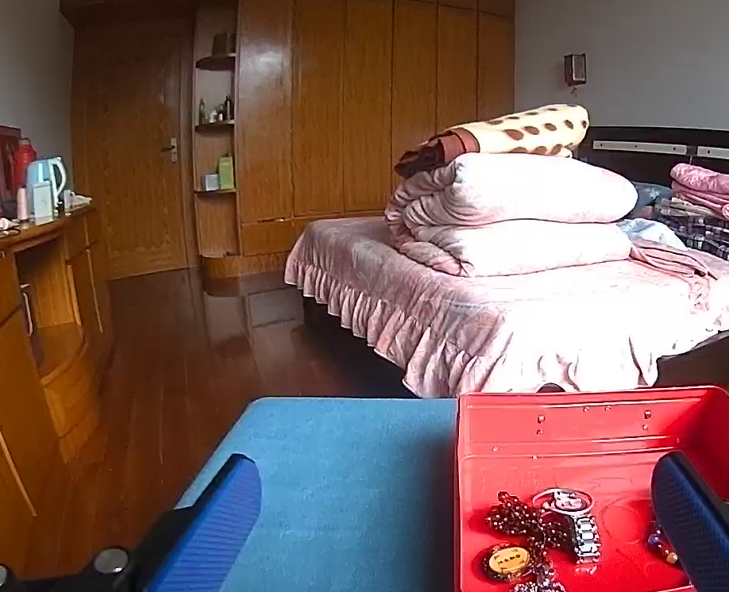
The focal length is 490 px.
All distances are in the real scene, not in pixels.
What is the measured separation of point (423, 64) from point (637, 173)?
1830mm

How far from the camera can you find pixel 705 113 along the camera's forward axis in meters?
2.166

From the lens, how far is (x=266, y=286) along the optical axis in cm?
329.7

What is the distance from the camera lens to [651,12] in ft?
7.706

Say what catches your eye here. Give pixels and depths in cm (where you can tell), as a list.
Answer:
- dark red bead string (516,515)
- pink bed (536,293): 109.7 cm
- silver watch (585,535): 28.1 cm
- blue-covered table (337,570): 29.9 cm

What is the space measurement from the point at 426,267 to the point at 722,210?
1.150m

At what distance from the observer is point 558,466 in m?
0.386

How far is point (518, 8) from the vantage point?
3547 millimetres

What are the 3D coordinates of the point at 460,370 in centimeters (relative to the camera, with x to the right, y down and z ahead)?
(21.3, 16.6, 106.4)

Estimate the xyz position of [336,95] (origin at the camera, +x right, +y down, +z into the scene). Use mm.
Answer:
(-247, -1446, 3336)

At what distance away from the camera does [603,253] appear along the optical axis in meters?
1.333

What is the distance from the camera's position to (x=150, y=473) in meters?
1.261

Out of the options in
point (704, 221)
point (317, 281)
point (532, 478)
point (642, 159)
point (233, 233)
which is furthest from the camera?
point (233, 233)

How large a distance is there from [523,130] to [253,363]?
141.9 cm

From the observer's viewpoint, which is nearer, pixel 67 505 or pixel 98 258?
pixel 67 505

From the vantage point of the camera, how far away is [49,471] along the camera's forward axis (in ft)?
3.503

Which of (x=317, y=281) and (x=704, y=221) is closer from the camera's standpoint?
(x=704, y=221)

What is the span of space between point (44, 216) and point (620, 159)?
3.177 m
